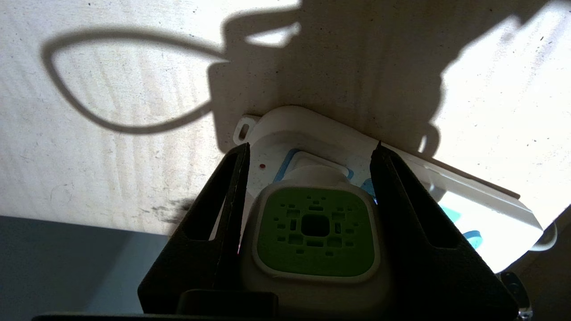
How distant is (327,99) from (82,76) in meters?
0.132

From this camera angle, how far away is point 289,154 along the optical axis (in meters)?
0.146

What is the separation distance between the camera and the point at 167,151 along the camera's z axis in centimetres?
17.9

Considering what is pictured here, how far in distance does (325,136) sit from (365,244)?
0.071 m

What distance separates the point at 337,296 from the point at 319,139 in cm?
8.3

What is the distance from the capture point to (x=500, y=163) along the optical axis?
0.555 ft

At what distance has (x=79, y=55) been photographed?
148 mm

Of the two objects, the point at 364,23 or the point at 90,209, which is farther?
the point at 90,209

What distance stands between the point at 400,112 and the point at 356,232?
3.69 inches

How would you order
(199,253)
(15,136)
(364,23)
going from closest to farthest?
(199,253) < (364,23) < (15,136)

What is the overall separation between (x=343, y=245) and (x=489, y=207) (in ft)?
0.410

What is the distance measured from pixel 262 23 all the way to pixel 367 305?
122 millimetres

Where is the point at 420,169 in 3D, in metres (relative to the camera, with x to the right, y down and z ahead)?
(0.075, 0.003, 0.161)

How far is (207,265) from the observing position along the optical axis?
6.8cm

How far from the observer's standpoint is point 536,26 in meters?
0.127

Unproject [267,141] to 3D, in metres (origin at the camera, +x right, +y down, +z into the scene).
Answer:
(-0.010, -0.011, 0.145)

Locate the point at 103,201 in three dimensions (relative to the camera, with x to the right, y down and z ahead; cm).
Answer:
(-13.2, 2.7, 20.7)

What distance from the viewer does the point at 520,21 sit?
0.126 m

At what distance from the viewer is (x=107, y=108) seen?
0.164 m

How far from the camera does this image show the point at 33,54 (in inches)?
5.89

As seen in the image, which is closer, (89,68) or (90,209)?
(89,68)

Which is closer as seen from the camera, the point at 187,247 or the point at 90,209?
the point at 187,247

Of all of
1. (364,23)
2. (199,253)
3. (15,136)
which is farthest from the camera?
(15,136)
